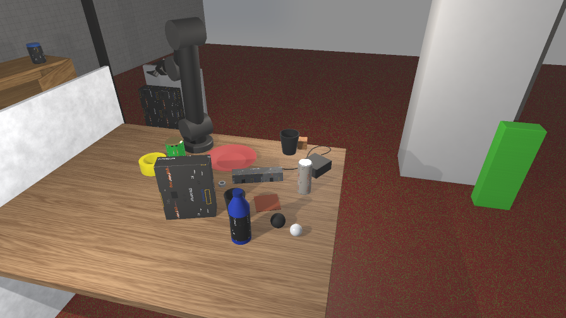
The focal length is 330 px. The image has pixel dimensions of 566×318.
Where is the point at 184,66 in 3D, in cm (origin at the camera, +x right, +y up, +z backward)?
(-39.2, 36.7, -130.6)

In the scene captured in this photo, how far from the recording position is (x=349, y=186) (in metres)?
2.331

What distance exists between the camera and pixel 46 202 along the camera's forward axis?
1.208m

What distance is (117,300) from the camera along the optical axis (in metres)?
0.887

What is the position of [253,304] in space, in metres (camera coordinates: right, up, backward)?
(-0.077, -0.381, -0.862)

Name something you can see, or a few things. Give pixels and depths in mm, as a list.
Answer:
- box [257, 175]: 1299 mm
- tile [266, 202]: 1209 mm
- ball [278, 220]: 1071 mm

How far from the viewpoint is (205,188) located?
1079 mm

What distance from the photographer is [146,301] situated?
86.7cm

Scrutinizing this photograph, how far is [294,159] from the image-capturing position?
1465 mm

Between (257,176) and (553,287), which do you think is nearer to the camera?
(257,176)

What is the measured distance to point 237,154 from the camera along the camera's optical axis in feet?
4.907

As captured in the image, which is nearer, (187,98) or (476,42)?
(187,98)

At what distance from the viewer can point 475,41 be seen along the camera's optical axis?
1.879 m

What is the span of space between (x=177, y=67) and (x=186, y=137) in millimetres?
305

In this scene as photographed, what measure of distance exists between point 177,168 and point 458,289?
146.7 centimetres

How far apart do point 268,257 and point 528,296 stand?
1.412 meters

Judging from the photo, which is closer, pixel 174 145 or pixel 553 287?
pixel 174 145

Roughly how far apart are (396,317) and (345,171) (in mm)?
1172
